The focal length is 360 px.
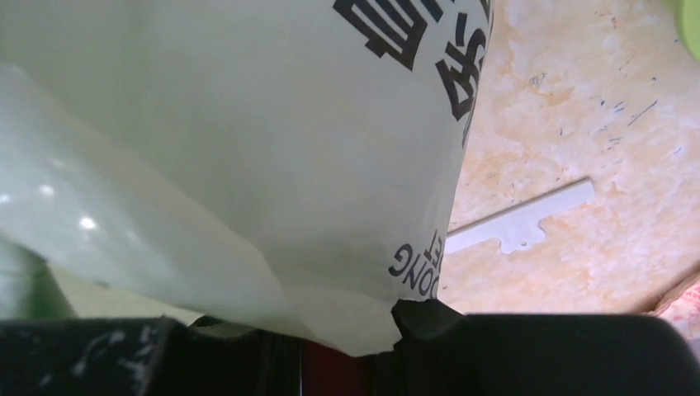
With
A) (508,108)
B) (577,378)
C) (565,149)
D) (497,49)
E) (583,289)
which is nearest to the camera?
(577,378)

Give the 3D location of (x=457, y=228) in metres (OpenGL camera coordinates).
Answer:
(0.109, -0.028, -0.363)

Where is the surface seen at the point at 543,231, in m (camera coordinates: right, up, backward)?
(0.190, -0.030, -0.348)

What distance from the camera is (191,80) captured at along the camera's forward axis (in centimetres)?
8.0

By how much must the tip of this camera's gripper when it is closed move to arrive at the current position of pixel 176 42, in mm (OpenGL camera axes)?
(-34, 55, 71)

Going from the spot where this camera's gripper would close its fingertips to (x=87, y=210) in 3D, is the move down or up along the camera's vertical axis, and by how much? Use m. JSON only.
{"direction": "up", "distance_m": 0.019}

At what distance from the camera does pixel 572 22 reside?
0.759ft

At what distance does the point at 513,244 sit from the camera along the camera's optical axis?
36.2cm

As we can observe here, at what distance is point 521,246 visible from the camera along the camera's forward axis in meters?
0.360

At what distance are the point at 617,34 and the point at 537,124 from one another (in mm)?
76

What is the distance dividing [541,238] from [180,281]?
14.27 inches

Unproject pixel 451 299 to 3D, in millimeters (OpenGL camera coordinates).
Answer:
(129, -127, -458)

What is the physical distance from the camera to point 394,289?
9.4 centimetres

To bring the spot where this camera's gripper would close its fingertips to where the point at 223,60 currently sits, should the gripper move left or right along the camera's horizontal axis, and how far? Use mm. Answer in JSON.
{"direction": "left", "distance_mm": 25}

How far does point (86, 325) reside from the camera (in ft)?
0.111

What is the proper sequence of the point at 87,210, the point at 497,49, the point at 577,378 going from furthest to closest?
the point at 497,49, the point at 87,210, the point at 577,378

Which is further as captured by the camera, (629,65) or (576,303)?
(576,303)

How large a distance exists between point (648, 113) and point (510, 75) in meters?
0.128

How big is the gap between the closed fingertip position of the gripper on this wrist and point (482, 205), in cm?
23.6

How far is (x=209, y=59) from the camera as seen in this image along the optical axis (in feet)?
0.263

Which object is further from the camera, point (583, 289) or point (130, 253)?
point (583, 289)

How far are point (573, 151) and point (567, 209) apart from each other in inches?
3.01

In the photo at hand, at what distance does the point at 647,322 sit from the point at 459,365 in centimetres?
2.0

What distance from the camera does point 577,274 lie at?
0.434 m

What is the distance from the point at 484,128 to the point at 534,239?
0.142 m

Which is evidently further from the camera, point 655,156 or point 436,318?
point 655,156

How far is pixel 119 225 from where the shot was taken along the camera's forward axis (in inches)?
2.42
